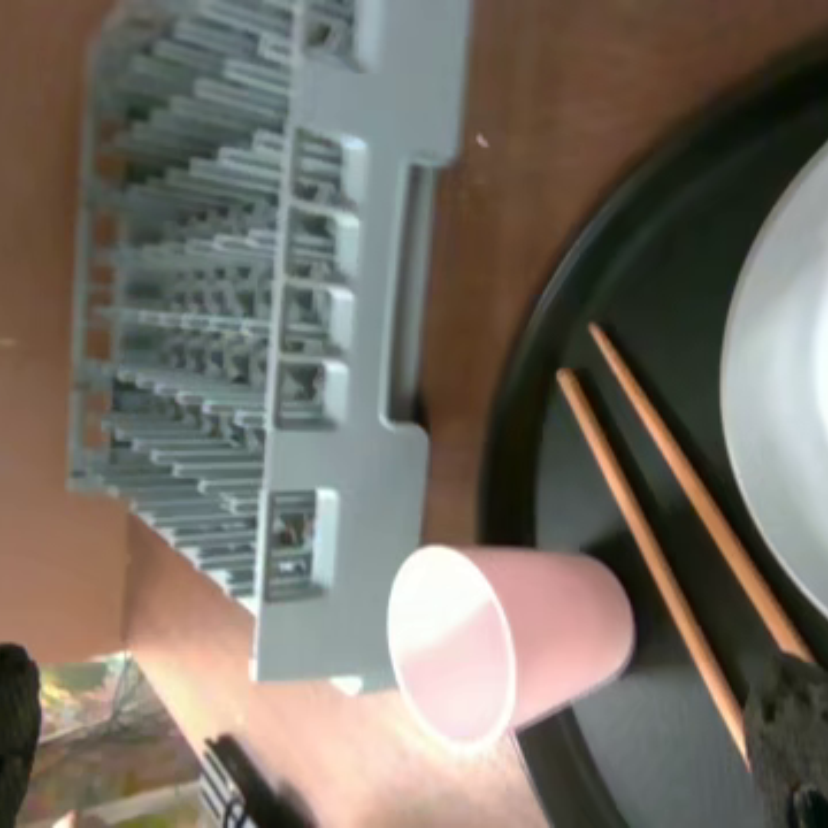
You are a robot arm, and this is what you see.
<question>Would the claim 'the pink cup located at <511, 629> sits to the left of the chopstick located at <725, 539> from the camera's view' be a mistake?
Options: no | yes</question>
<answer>no</answer>
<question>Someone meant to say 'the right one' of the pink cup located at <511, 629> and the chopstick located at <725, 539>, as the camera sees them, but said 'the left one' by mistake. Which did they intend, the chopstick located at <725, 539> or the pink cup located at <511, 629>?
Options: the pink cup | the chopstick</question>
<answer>the chopstick</answer>
